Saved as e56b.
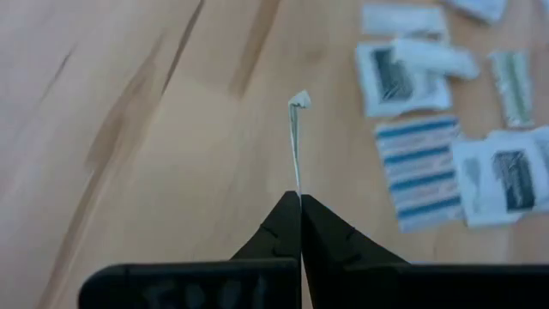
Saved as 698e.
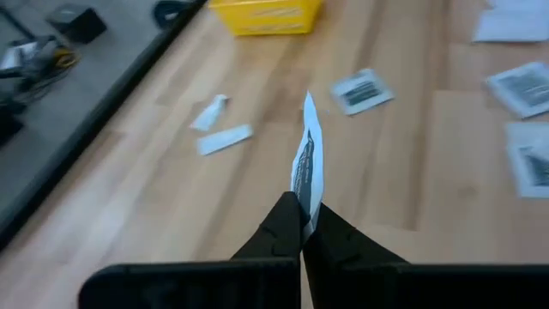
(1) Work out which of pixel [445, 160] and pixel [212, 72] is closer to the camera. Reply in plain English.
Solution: Pixel [445, 160] is in front.
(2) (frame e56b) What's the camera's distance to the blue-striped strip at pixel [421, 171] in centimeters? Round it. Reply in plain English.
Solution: Looks like 17 cm.
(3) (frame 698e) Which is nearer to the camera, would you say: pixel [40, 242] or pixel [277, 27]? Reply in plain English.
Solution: That would be pixel [40, 242].
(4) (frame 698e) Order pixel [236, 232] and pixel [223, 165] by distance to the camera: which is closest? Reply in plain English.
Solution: The closer one is pixel [236, 232].
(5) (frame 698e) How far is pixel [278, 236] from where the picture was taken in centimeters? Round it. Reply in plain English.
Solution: 7 cm from the camera.
